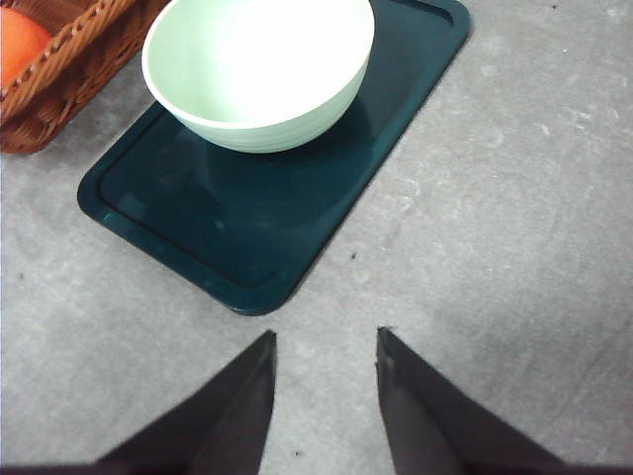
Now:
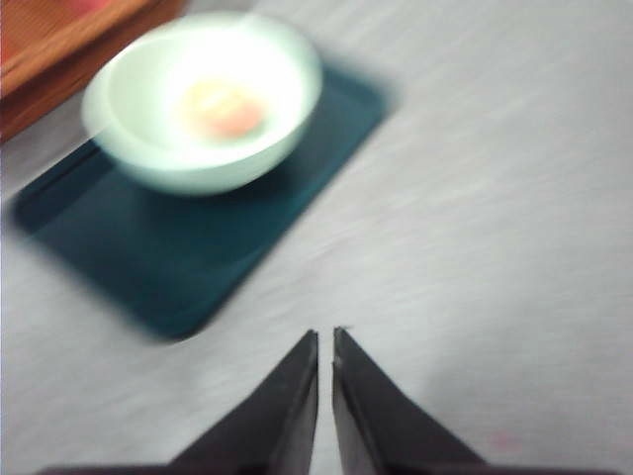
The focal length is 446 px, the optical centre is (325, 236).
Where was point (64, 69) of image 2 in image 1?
[116, 33]
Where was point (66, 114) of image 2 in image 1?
[128, 78]
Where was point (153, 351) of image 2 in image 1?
[240, 325]
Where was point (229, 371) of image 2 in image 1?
[318, 343]
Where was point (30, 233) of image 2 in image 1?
[107, 211]
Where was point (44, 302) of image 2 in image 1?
[130, 280]
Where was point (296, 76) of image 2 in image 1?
[362, 7]
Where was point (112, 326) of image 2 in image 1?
[197, 301]
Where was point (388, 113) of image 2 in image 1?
[470, 36]
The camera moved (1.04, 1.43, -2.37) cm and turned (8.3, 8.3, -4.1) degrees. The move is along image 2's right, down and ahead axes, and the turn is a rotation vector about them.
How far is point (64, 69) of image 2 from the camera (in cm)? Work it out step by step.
Same point in image 1: (116, 33)
Lens distortion: small
Corrected for the turn = (116, 33) rotated by (-8.3, -8.3, 4.1) degrees = (60, 78)
Disparity in y = 78 - 69 = 9 px, too small to triangulate
Depth ≈ 32.4 cm
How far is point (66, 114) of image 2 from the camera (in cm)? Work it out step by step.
Same point in image 1: (128, 78)
Lens distortion: small
Corrected for the turn = (128, 78) rotated by (-8.3, -8.3, 4.1) degrees = (66, 122)
Disparity in y = 122 - 114 = 8 px, too small to triangulate
Depth ≈ 34.6 cm
